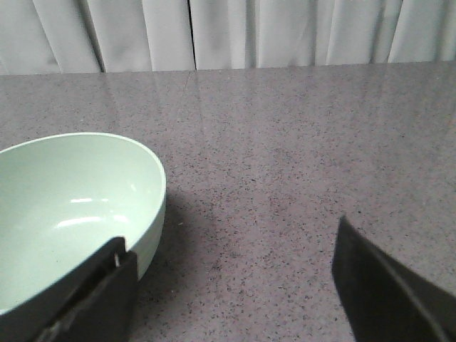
### Current distance from fingertips to the bowl @ column 76, row 190? [mm] Number only.
307

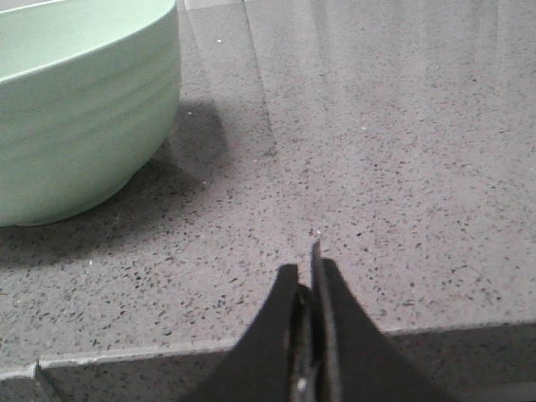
### Current distance from fingertips to the bowl @ column 91, row 62? [mm] Number only.
149

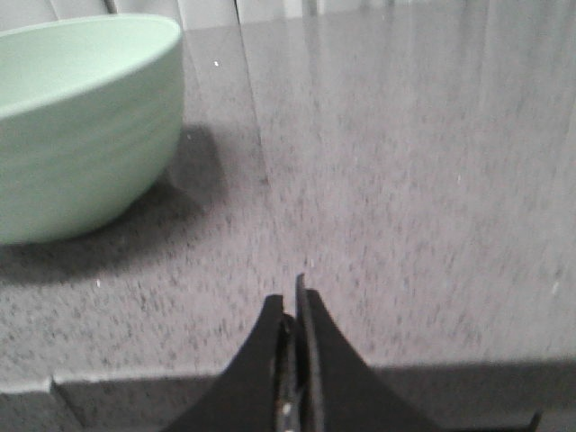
### Current distance from fingertips to the bowl @ column 93, row 85? [mm] Number only.
148

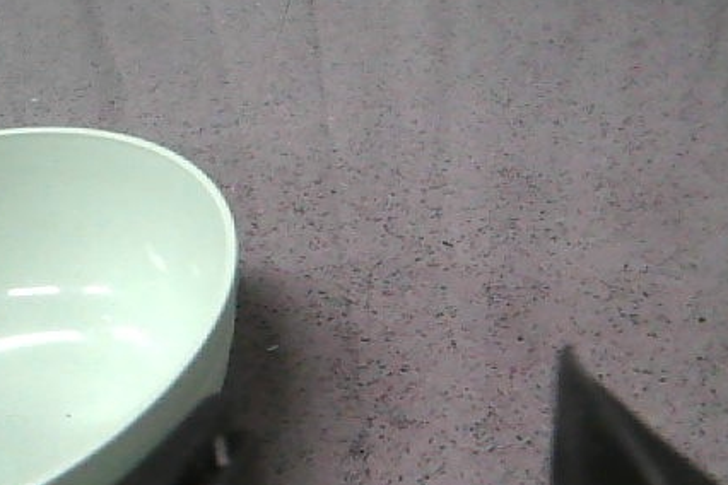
### Current distance from fingertips to the bowl @ column 40, row 275? [mm] Number only.
305

